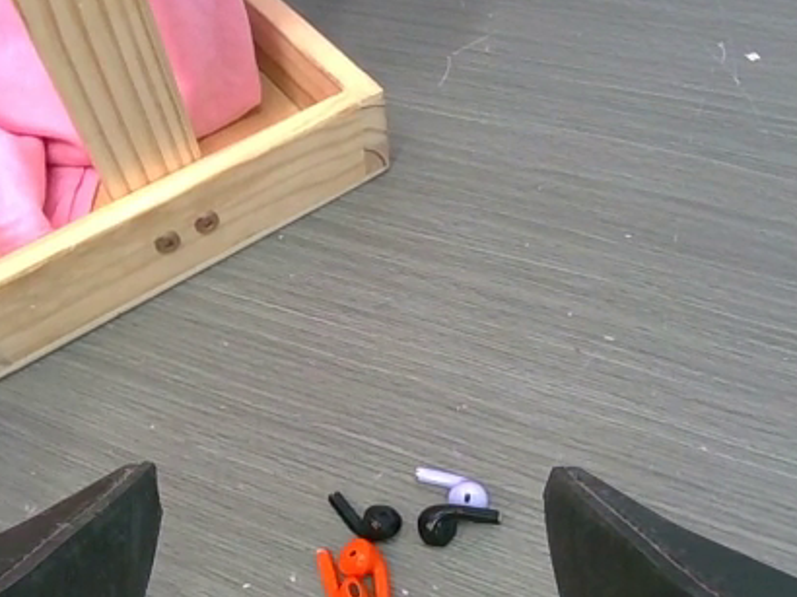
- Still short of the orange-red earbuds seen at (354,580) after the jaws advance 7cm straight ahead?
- No.
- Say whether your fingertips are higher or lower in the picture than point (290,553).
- Higher.
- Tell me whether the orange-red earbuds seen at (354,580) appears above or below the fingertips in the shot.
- Below.
